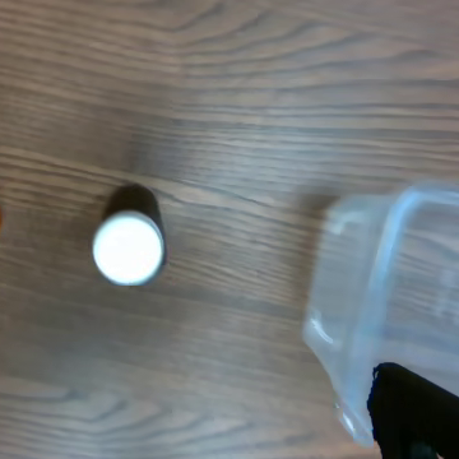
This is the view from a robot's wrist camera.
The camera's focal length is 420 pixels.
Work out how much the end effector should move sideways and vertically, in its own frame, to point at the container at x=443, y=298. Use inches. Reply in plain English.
To line the gripper up with the container at x=443, y=298 in its own frame, it should move 8 inches right and 4 inches down.
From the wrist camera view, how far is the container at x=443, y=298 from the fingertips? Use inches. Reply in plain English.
The gap between the jaw tips and the container at x=443, y=298 is about 11 inches.
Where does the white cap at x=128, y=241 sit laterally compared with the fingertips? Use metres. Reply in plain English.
The side offset from the fingertips to the white cap at x=128, y=241 works out to 0.02 metres left.
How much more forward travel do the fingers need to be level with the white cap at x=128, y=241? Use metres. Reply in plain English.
Moving straight along its axis, the tool tip reaches the level of the white cap at x=128, y=241 after 0.08 metres.
